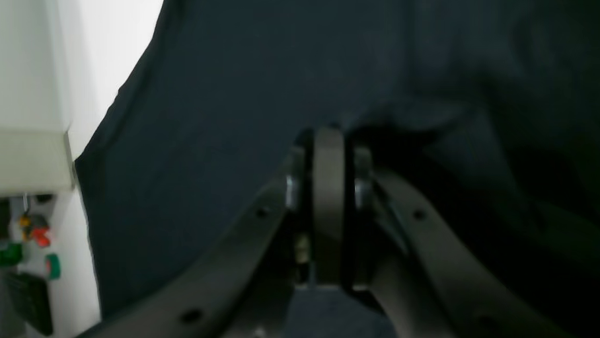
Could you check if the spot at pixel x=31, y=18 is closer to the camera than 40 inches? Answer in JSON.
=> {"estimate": true}
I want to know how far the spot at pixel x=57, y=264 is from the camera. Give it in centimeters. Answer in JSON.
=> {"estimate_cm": 79.0}
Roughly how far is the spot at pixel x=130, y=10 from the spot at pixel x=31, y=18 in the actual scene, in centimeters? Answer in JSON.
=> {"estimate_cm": 30.1}
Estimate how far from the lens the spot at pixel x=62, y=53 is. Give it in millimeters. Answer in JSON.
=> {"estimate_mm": 648}
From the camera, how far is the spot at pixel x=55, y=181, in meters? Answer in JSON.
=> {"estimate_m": 0.653}
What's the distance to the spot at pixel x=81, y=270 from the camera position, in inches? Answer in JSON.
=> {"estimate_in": 26.4}
